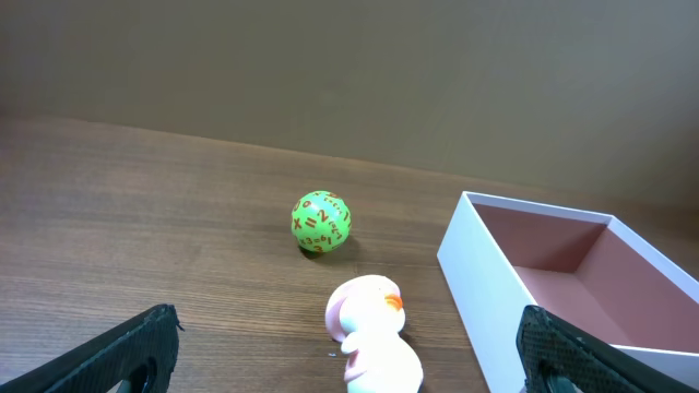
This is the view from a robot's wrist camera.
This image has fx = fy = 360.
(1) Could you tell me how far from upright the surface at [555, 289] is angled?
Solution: Around 89°.
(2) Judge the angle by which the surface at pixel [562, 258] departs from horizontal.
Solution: Around 88°.
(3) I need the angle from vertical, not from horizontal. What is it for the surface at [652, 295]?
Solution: Around 3°.
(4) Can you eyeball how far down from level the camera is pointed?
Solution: Around 29°.
